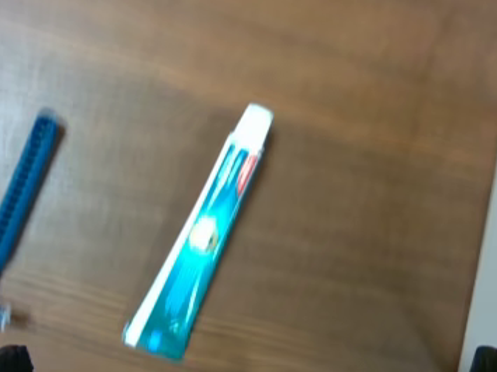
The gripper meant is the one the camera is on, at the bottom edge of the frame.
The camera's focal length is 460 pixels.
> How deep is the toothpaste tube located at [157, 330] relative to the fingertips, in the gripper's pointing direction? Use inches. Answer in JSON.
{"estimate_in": 4.8}
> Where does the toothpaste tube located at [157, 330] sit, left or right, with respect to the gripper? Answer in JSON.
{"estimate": "left"}
